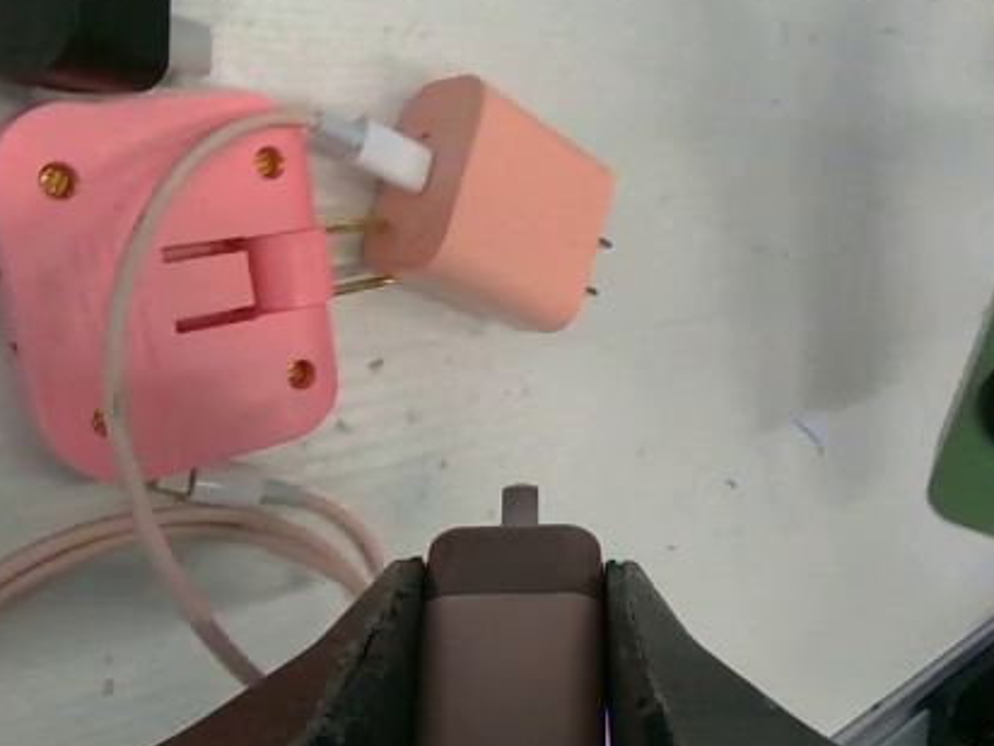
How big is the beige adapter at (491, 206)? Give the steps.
Physical span ≈ 4.2 cm
Endpoints: (461, 306), (522, 110)
Apparent span = √((522 − 461)² + (306 − 110)²) = 205 px
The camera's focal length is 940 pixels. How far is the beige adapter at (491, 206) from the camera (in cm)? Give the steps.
Depth = focal length × physical span / apparent span = 940 × 4.2 / 205 = 19.3 cm
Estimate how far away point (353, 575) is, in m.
0.21
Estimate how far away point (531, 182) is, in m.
0.20
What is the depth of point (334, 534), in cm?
21.0
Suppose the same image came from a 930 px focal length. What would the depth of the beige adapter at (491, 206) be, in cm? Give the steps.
Depth = focal length × physical span / apparent span = 930 × 4.2 / 205 = 19.1 cm
